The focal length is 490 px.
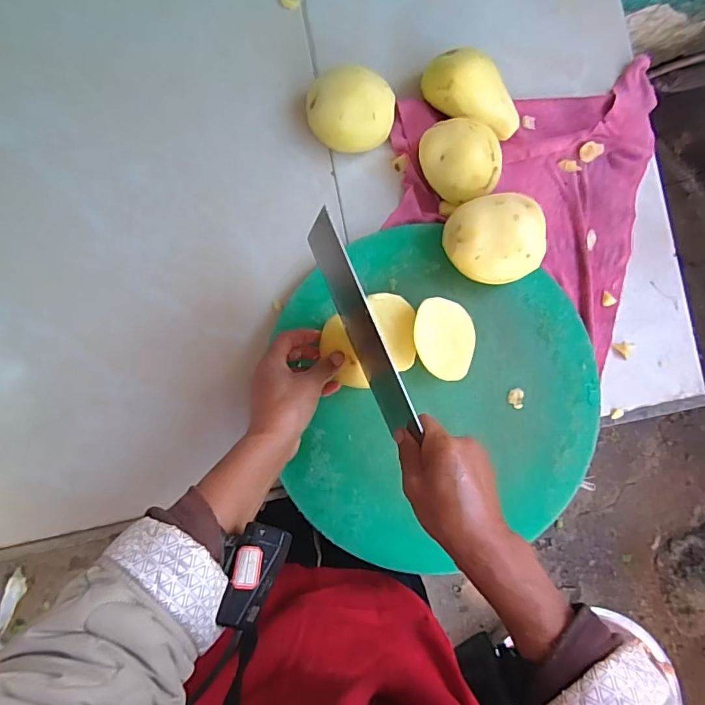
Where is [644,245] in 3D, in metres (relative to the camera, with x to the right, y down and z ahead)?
(0.395, -0.145, 0.658)

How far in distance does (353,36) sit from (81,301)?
0.474 m

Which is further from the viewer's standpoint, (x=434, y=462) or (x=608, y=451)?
(x=608, y=451)

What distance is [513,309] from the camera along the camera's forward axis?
599 millimetres

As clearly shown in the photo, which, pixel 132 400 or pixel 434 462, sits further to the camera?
pixel 132 400

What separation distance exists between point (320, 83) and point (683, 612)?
5.134ft

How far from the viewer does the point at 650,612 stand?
1.339 m

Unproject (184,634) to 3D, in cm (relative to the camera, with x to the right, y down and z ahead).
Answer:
(-10.8, 18.2, 31.3)

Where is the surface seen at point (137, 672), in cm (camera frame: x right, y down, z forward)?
(-12.4, 18.5, 28.0)

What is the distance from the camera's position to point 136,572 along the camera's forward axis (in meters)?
0.309

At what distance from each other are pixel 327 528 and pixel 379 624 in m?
0.155

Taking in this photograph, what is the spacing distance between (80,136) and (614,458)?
146.0 cm

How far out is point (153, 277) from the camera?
0.585 meters

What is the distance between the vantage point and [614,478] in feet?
4.513

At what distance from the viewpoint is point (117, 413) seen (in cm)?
57.7

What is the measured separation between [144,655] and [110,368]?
1.222ft

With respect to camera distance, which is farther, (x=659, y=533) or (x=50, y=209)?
(x=659, y=533)

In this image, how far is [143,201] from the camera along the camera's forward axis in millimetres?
583

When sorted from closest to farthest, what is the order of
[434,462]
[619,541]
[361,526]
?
[434,462] < [361,526] < [619,541]

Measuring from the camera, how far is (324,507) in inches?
22.01

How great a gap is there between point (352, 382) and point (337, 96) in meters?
0.329

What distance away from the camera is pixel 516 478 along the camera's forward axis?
23.10 inches

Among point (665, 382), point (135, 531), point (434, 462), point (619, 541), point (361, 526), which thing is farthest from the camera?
point (619, 541)
